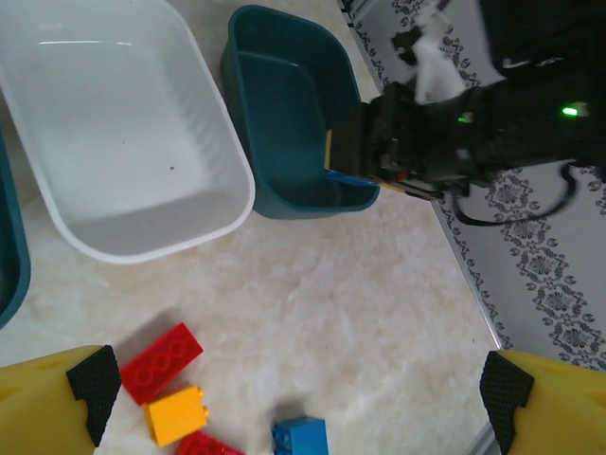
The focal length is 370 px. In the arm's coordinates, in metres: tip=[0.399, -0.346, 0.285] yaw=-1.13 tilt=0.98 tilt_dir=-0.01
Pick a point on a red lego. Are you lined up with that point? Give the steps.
Red lego: at (161, 362)
Spot straight below the gripper: (126, 374)
Gap right in the image ≈ 0.026 m
Gap up in the image ≈ 0.010 m
Image right, in the arm's axes = (cos(yaw), sin(yaw)) = (cos(-1.13), sin(-1.13)) = (0.427, -0.904)
Image up, in the arm's axes = (-sin(yaw), cos(yaw)) = (0.904, 0.427)
Move = gap right × image right + gap up × image up = 0.026 × (0.427, -0.904) + 0.010 × (0.904, 0.427) = (0.020, -0.019) m
New position = tip + move = (0.399, -0.346) + (0.020, -0.019) = (0.419, -0.365) m
Length of the move = √(0.020² + (-0.019)²) = 0.028 m
Lined up (within 0.02 m)? 0.028 ≥ 0.02, so no
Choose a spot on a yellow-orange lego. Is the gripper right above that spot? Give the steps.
Yellow-orange lego: at (177, 414)
Spot straight below the gripper: (126, 374)
Gap right in the image ≈ 0.040 m
Gap up in the image ≈ -0.028 m
Image right, in the arm's axes = (cos(yaw), sin(yaw)) = (cos(-1.13), sin(-1.13)) = (0.427, -0.904)
Image up, in the arm's axes = (-sin(yaw), cos(yaw)) = (0.904, 0.427)
Move = gap right × image right + gap up × image up = 0.040 × (0.427, -0.904) + (-0.028) × (0.904, 0.427) = (-0.008, -0.048) m
New position = tip + move = (0.399, -0.346) + (-0.008, -0.048) = (0.391, -0.394) m
Length of the move = √((-0.008)² + (-0.048)²) = 0.049 m
Lined up (within 0.02 m)? 0.049 ≥ 0.02, so no
